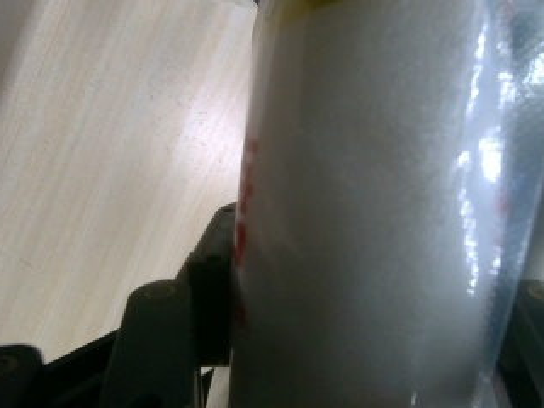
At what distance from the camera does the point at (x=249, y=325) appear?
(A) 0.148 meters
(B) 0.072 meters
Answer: (B)
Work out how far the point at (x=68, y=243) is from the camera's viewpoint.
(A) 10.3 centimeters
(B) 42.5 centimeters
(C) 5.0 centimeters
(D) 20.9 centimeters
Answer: (D)
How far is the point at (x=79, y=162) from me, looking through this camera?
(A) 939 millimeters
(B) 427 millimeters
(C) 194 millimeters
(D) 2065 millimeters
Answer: (C)
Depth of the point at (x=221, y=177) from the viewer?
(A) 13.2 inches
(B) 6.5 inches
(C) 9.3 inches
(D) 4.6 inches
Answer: (A)
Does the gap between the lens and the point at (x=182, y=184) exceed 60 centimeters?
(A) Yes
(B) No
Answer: (B)
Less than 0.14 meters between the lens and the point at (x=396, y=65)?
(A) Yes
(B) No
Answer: (A)
